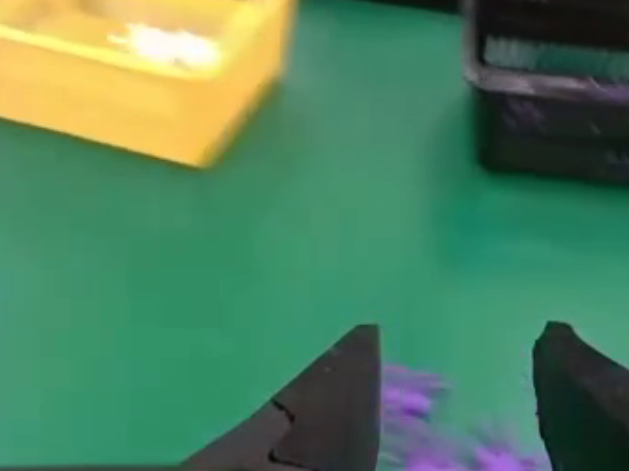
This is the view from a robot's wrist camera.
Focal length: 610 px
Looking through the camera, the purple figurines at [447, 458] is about 18.4 cm away.
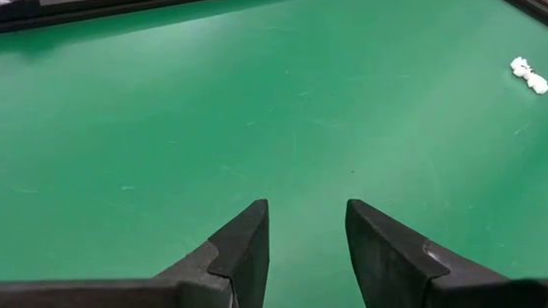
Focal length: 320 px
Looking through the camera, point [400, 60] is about 34.4 cm away.
